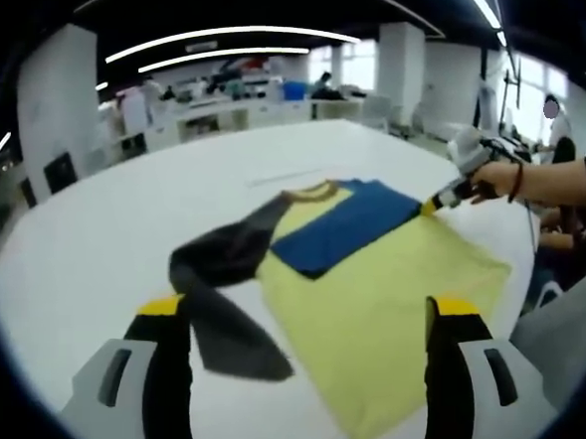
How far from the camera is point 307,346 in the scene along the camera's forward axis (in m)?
0.196

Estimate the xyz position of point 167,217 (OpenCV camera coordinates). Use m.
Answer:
(-0.269, -0.003, 0.397)

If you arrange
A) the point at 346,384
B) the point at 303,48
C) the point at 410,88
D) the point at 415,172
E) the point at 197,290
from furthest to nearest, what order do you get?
the point at 303,48, the point at 410,88, the point at 415,172, the point at 197,290, the point at 346,384

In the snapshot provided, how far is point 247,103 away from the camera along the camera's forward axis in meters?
2.205

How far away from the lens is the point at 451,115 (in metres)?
3.116

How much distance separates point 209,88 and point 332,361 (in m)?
6.364

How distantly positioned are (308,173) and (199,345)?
0.458 meters

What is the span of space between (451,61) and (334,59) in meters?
3.468

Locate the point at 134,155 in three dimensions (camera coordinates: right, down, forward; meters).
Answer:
(-2.565, -0.984, 2.586)

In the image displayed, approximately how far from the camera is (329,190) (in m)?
0.446

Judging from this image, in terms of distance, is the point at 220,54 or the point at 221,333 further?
the point at 220,54

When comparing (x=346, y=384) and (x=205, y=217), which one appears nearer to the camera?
(x=346, y=384)

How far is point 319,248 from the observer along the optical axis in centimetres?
31.3

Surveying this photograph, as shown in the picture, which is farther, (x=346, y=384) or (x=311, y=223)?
(x=311, y=223)

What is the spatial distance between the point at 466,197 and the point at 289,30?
5902 millimetres

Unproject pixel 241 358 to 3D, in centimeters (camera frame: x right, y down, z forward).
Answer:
(-5.6, 14.5, 18.2)

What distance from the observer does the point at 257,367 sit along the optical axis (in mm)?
175

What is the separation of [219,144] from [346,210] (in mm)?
655

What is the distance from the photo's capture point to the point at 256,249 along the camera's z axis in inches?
12.19

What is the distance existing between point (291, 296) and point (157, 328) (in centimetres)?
19.6

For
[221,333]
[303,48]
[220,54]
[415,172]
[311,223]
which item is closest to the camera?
[221,333]

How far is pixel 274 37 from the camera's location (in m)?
4.516

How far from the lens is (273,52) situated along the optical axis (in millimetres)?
5013
